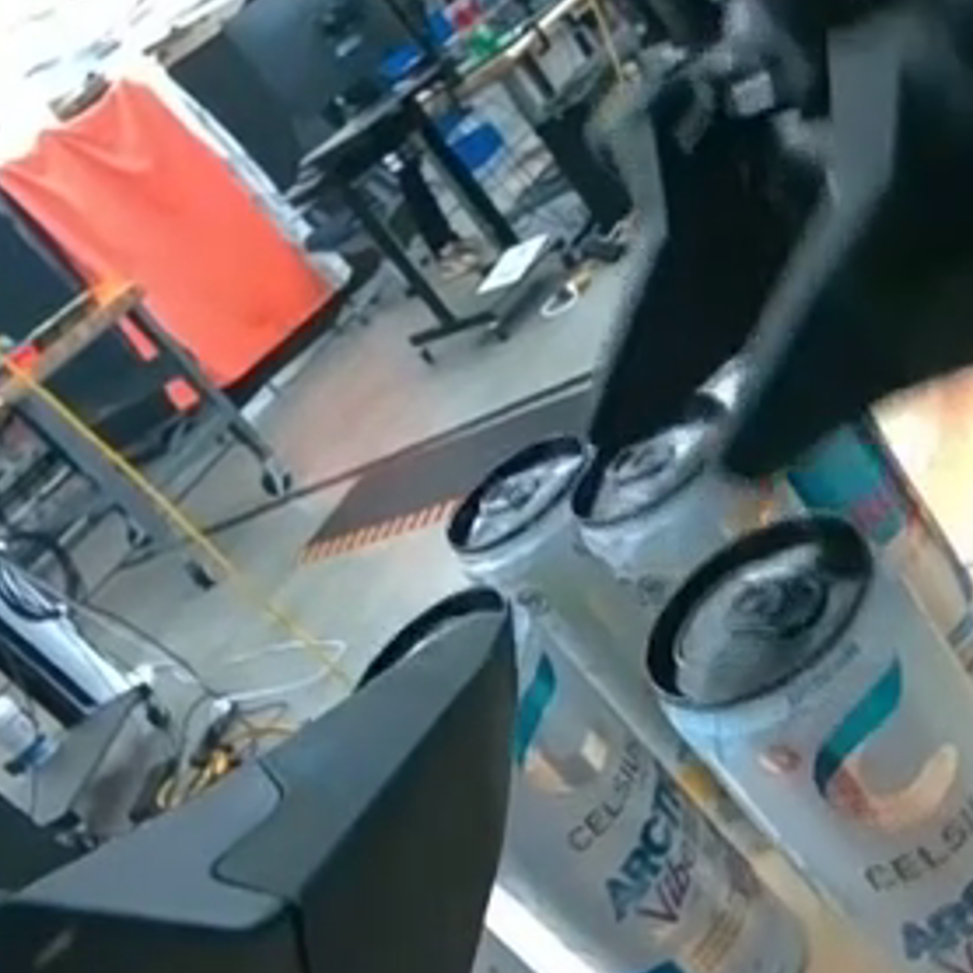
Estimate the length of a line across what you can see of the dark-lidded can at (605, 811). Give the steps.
Real size ≈ 5.3 cm
Edge pixels: (513, 895), (658, 764)
Apparent size = sqrt((658 - 513)^2 + (895 - 764)^2) = 195 px
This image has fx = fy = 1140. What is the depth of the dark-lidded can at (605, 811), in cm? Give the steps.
Distance from the camera = focal length * real size / apparent size = 1140 * 5.3 / 195 = 31.0 cm
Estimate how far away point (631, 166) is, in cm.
27.6
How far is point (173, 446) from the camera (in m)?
4.864
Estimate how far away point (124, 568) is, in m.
4.567
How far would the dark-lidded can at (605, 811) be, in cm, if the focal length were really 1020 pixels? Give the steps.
Distance from the camera = focal length * real size / apparent size = 1020 * 5.3 / 195 = 27.7 cm
